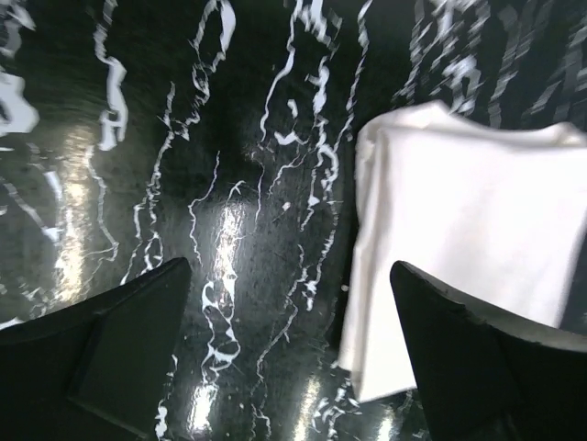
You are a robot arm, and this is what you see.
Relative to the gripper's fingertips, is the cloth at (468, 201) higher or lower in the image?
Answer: higher
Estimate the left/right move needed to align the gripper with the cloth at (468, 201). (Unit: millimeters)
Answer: 136mm right
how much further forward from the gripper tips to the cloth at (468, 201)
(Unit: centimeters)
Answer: approximately 11.2cm
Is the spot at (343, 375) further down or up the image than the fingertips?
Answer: down
